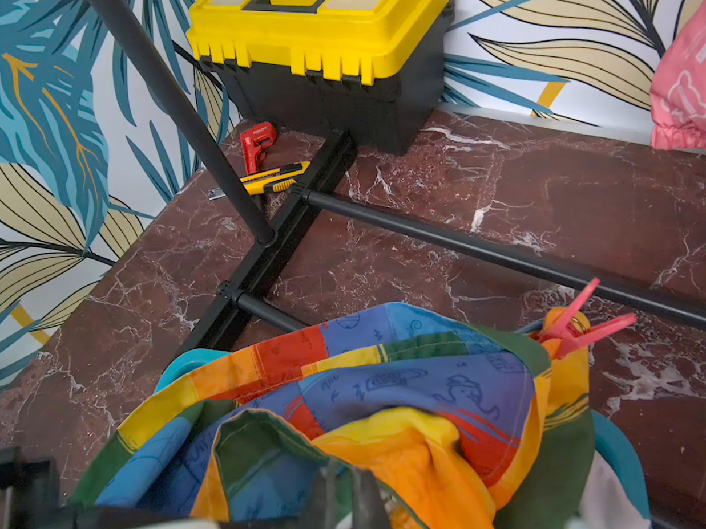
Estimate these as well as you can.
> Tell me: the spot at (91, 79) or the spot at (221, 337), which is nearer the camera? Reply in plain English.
It's the spot at (221, 337).
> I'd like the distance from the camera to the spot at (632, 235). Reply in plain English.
Somewhere near 409 millimetres.
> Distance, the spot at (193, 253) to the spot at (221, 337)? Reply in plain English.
approx 168 millimetres
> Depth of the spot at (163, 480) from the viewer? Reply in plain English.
The depth is 221 millimetres.
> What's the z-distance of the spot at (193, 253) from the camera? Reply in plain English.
554 millimetres, roughly.
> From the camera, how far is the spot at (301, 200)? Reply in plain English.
The spot at (301, 200) sits about 505 millimetres away.
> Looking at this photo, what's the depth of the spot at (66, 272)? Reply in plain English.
590 millimetres.
